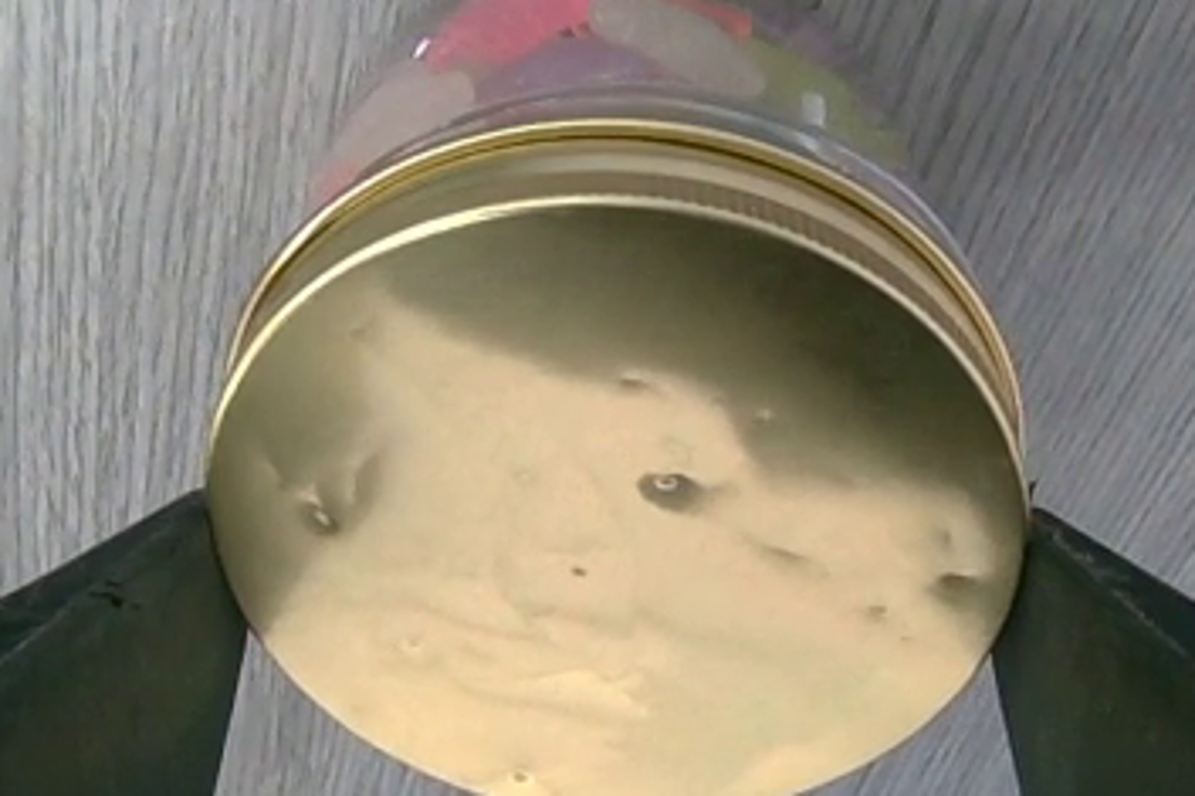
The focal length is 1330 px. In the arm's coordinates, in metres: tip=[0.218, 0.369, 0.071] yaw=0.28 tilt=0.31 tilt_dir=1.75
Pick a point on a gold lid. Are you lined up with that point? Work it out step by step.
Gold lid: at (617, 489)
Where the gripper would land: (623, 527)
Error right in the picture ≈ 0.000 m
Error up in the picture ≈ 0.019 m
Picture right, in the arm's axes = (cos(yaw), sin(yaw)) = (cos(0.28), sin(0.28)) = (0.961, 0.276)
Picture up, in the arm's axes = (-sin(yaw), cos(yaw)) = (-0.276, 0.961)
Move = error right × picture right + error up × picture up = 0.000 × (0.961, 0.276) + 0.019 × (-0.276, 0.961) = (-0.005, 0.018) m
New position = tip + move = (0.218, 0.369) + (-0.005, 0.018) = (0.213, 0.387) m
Distance to move = √((-0.005)² + 0.018²) = 0.019 m
Lined up (within 0.02 m)? 0.019 < 0.02, so yes
